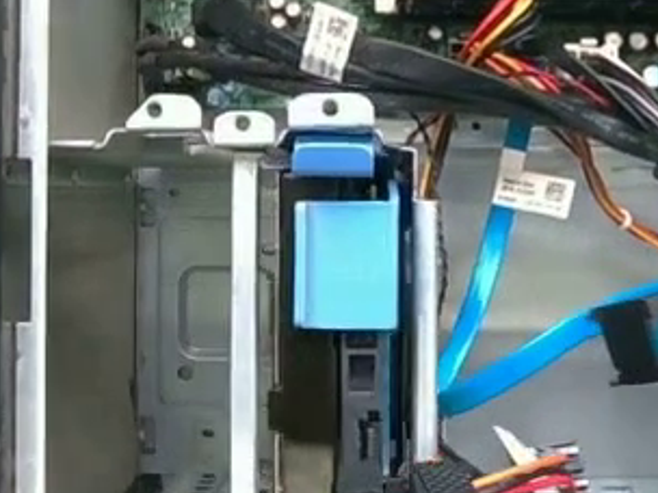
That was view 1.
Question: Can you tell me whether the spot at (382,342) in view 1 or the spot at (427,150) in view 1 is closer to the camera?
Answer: the spot at (382,342) in view 1

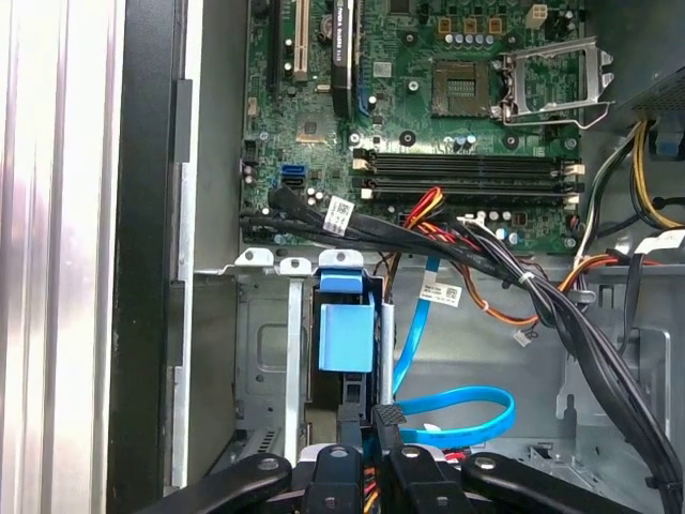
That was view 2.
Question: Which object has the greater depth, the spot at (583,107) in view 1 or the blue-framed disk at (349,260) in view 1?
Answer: the spot at (583,107) in view 1

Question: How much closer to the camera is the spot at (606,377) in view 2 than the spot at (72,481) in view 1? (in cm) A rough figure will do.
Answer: 5 cm

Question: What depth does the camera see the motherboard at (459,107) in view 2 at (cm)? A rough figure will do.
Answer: around 31 cm

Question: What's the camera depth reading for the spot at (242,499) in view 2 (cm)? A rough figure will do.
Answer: around 9 cm

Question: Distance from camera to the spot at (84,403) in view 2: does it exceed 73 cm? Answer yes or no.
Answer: no

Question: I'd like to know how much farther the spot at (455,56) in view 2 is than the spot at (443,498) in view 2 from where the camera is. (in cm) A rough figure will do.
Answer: around 22 cm

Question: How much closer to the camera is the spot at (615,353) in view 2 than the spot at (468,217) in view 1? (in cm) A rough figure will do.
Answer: 11 cm

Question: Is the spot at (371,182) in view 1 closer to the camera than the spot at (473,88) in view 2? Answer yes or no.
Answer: yes

